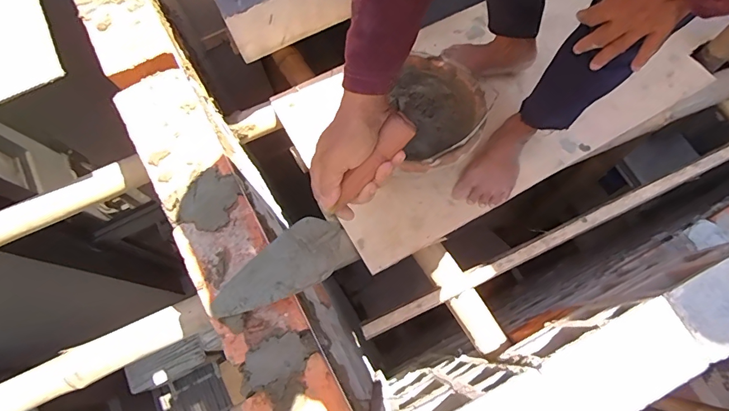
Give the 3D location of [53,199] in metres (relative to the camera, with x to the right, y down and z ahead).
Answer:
(-0.614, -0.012, 0.826)

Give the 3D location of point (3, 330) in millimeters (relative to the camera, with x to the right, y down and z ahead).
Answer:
(-1692, 582, 1956)

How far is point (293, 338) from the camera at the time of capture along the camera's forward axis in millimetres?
478

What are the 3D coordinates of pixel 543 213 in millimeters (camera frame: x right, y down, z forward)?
(852, 36, 1987)

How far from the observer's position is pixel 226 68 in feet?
3.659

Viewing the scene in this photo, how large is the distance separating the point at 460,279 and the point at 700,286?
15.77 inches

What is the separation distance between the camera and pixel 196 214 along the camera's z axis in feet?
1.707

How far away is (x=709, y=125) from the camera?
4.156 feet

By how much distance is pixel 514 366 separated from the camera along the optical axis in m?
0.595

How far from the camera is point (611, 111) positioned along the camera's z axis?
3.070ft

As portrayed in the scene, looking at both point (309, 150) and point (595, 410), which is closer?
point (595, 410)

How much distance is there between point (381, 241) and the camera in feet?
2.752

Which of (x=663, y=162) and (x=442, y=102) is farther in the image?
(x=663, y=162)

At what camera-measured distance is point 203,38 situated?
103.5 centimetres

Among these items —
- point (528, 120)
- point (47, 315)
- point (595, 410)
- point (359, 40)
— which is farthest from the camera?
point (47, 315)

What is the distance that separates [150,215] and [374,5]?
2019mm

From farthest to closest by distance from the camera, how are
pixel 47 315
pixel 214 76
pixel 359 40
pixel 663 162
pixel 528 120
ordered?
pixel 47 315 → pixel 663 162 → pixel 214 76 → pixel 528 120 → pixel 359 40

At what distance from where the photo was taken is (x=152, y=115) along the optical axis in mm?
569

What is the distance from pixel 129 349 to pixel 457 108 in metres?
0.785

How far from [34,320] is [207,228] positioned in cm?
218.7

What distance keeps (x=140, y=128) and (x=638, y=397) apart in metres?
0.730

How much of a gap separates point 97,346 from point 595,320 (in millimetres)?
866
